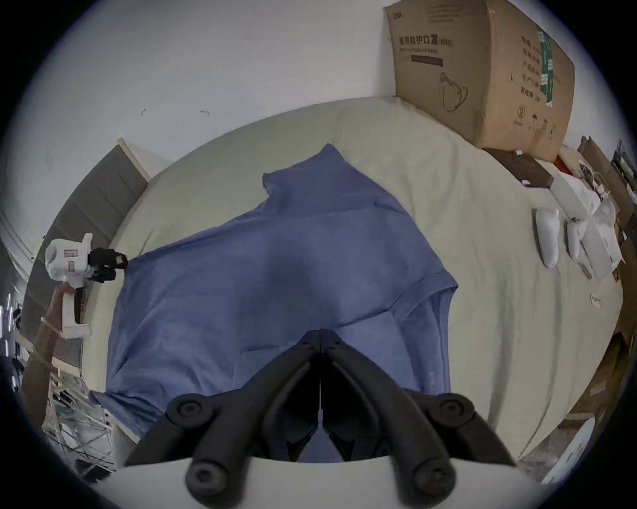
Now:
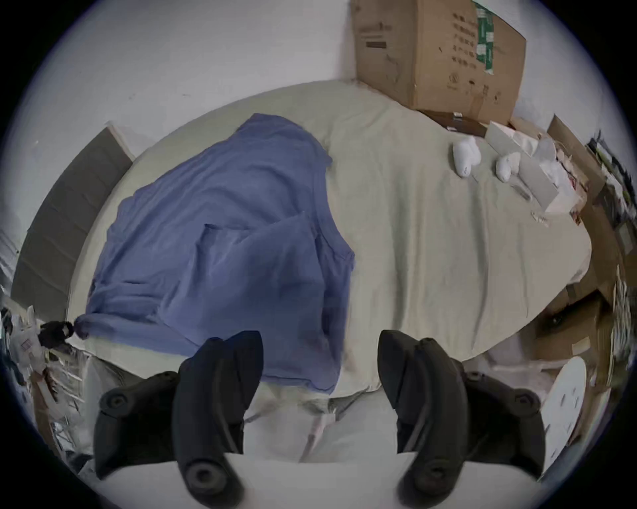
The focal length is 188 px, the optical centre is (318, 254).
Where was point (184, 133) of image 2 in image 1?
[204, 158]
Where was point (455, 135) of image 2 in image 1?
[531, 194]
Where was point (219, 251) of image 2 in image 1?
hidden
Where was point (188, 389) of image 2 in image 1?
on the gripper
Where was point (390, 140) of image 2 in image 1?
[482, 215]
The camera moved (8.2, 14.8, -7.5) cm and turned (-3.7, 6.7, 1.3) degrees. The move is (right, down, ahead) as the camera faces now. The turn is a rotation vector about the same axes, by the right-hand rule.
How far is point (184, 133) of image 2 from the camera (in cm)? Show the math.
Match in image 1: (204, 158)
Lens distortion: too large to triangulate
Depth by eye ≈ 60.9 cm
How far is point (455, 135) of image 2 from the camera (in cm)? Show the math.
Match in image 1: (531, 194)
Lens distortion: too large to triangulate
Depth by eye ≈ 32.9 cm
